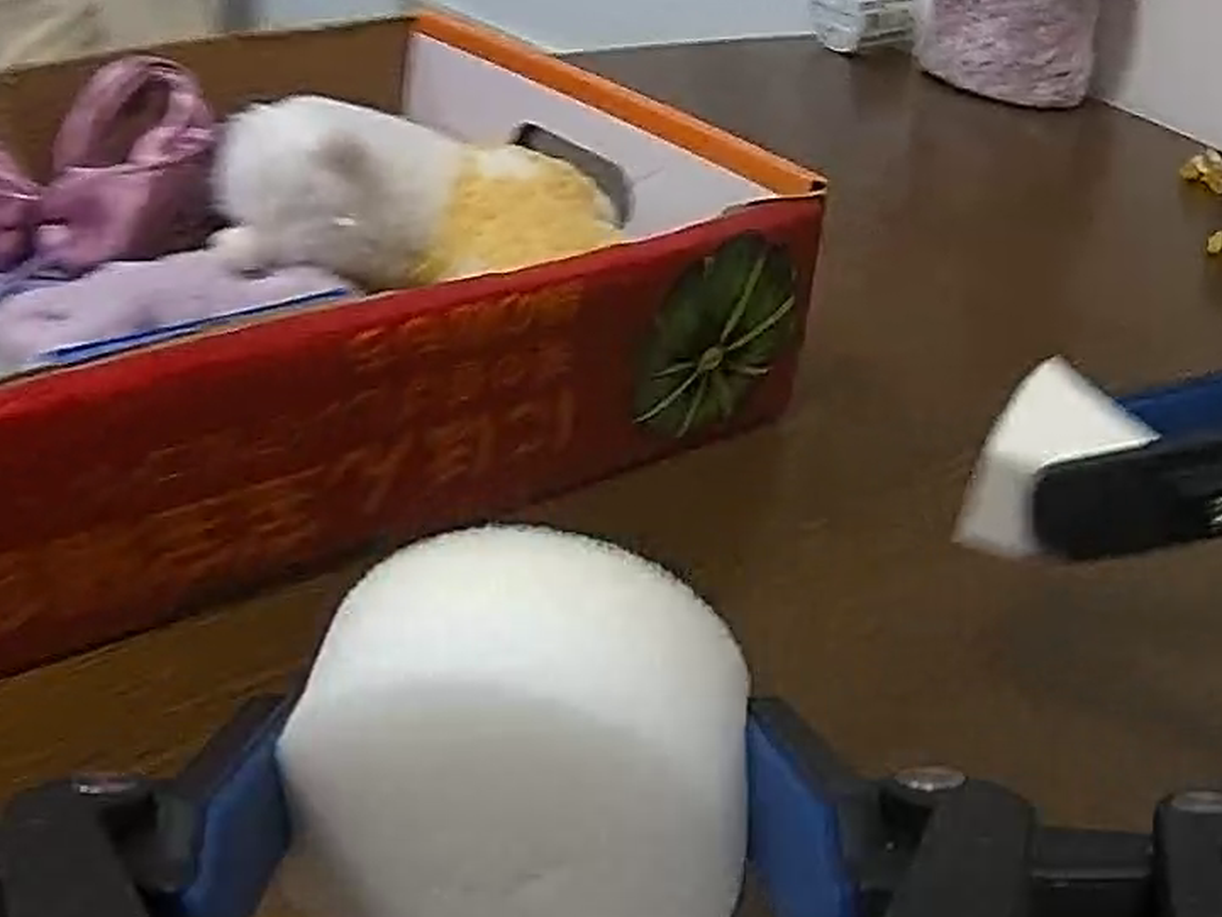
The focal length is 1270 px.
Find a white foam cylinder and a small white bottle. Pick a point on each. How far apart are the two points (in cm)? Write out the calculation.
White foam cylinder: at (522, 787), depth ≈ 12.5 cm
Small white bottle: at (870, 7), depth ≈ 75.4 cm
Difference across the image ≈ 36.8 cm
Depth difference = 75.4 − 12.5 = 62.9 cm
Distance = √(difference across the image² + depth difference²) = √(36.8² + 62.9²) = 72.9 cm
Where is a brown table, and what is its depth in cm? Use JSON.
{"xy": [1039, 643], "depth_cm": 28.7}
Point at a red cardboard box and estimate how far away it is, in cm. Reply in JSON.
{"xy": [192, 473], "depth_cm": 25.7}
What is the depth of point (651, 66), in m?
0.71
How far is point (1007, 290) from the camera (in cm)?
46.9
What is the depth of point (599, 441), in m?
0.33
